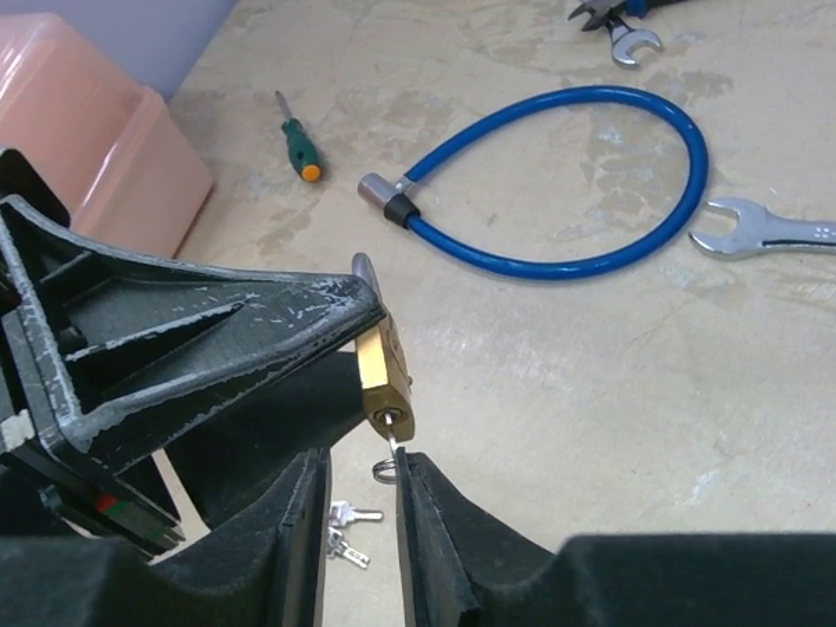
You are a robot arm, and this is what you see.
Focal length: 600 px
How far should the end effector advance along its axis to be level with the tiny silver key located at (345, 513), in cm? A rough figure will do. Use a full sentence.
Along where the gripper points, the separation between its tips and the tiny silver key located at (345, 513) is 12 cm.
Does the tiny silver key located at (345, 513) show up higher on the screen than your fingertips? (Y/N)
N.
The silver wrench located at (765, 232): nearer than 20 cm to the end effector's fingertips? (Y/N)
N
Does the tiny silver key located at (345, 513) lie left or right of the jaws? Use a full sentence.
The tiny silver key located at (345, 513) is positioned to the gripper's left.
